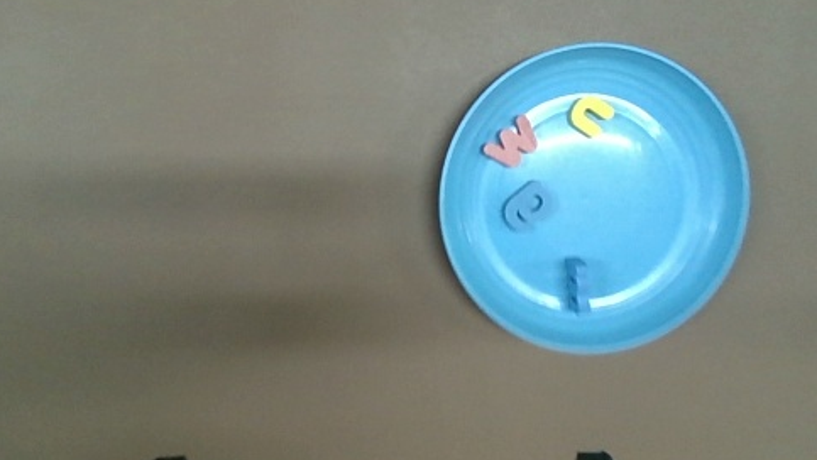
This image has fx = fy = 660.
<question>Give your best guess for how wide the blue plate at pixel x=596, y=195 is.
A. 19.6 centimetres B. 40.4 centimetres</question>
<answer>A</answer>
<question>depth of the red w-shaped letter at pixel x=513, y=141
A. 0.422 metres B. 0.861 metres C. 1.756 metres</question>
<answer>A</answer>
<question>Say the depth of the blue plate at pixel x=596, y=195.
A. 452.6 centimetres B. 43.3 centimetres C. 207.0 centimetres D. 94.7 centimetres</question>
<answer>B</answer>
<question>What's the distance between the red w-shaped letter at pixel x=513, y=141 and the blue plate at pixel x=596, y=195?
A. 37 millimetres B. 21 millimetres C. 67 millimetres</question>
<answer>C</answer>
